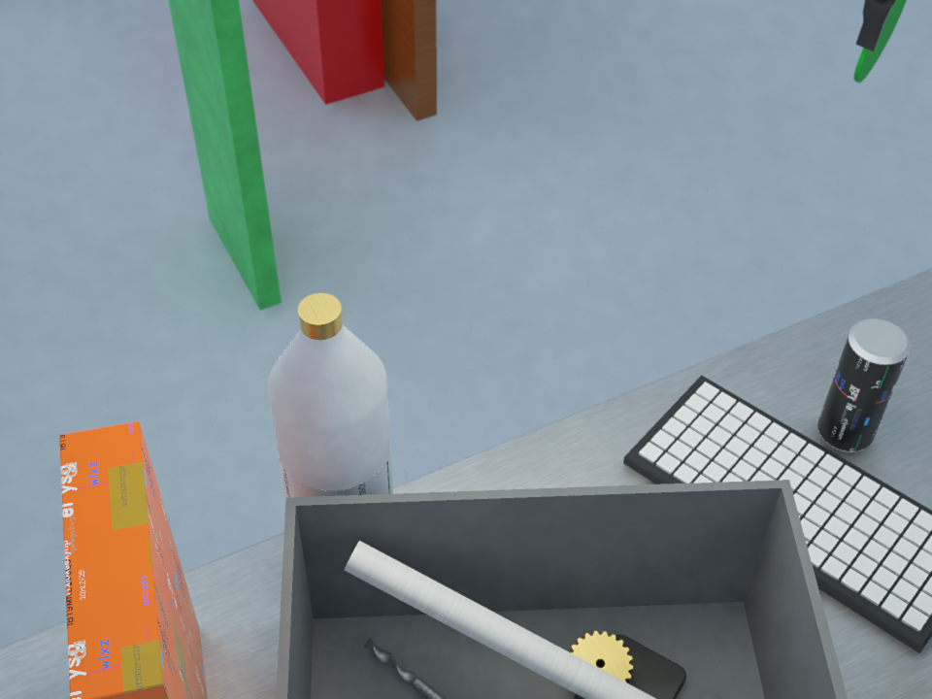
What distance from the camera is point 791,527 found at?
3.106 ft

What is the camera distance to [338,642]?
106.5cm

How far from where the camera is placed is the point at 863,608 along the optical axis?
3.545ft

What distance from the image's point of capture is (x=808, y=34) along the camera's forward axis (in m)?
2.962

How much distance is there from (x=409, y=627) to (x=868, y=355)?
456 millimetres

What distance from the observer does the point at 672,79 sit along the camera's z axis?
112.01 inches

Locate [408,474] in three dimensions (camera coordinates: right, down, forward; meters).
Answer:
(-0.096, 0.207, 2.128)

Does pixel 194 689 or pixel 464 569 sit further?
pixel 464 569

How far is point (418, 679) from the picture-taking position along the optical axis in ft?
3.389

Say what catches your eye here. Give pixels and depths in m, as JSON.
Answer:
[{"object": "coaster", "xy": [873, 55], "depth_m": 1.103}, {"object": "bottle", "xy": [330, 409], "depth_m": 0.918}]

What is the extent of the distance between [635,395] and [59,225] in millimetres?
1613

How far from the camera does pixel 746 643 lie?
3.506 ft

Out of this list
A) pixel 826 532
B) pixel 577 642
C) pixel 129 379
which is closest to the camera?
pixel 577 642

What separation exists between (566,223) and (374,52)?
583 millimetres

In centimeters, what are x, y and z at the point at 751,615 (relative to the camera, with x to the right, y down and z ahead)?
(23.8, 22.1, 106.8)

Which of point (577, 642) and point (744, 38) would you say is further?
point (744, 38)

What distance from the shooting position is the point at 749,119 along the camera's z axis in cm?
275.3

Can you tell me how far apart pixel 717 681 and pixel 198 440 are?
1.307 m
